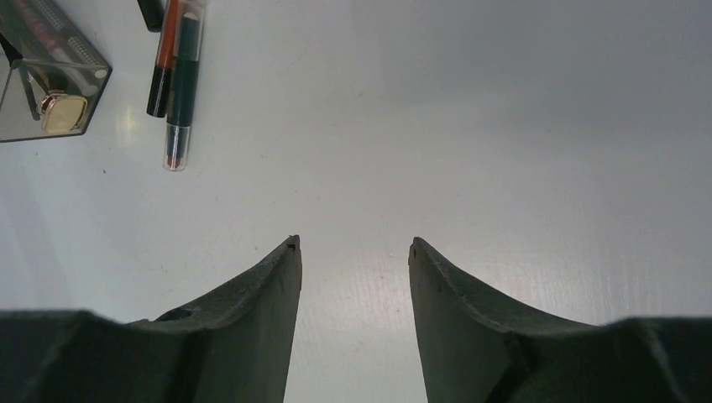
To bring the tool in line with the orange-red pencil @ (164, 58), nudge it left.
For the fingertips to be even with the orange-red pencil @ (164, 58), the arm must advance 16.0 cm.
